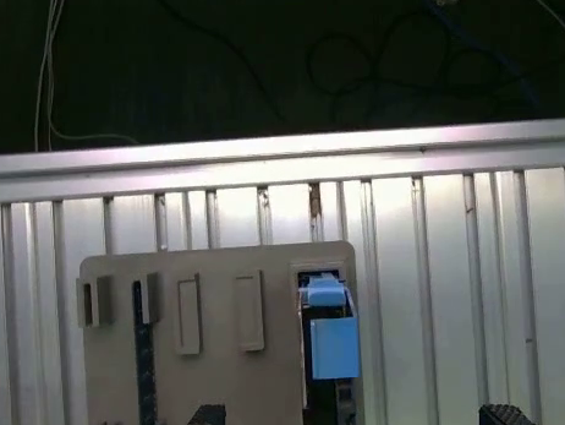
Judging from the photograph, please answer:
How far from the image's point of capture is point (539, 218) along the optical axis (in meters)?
0.361

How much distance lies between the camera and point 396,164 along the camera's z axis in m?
0.372

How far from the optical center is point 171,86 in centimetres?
125.4

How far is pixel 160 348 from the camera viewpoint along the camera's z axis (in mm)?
367

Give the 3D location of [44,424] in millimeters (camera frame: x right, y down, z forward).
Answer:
(-182, 162, 378)

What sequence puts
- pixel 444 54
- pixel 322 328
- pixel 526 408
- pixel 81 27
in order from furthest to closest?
pixel 81 27 → pixel 444 54 → pixel 526 408 → pixel 322 328

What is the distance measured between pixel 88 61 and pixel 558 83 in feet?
3.918

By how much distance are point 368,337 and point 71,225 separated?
0.245 m

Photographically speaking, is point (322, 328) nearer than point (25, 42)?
Yes

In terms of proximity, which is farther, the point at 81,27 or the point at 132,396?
the point at 81,27

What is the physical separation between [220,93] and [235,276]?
0.958 meters

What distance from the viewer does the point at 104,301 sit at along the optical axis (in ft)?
1.185

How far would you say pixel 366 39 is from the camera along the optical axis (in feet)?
3.998

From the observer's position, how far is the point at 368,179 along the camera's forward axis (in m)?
0.376

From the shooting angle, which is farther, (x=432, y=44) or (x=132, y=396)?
(x=432, y=44)

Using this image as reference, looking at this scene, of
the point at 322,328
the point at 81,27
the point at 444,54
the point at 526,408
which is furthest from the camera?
the point at 81,27

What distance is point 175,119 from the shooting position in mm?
1248

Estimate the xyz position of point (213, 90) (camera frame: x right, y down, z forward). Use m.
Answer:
(-0.171, -0.306, 1.244)

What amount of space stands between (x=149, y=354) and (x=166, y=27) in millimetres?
1085

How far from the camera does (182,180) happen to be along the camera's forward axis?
0.383 metres

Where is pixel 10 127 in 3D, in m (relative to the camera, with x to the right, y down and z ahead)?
(-0.690, -0.214, 1.291)

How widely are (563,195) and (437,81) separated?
2.998ft

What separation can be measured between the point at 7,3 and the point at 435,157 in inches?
52.88
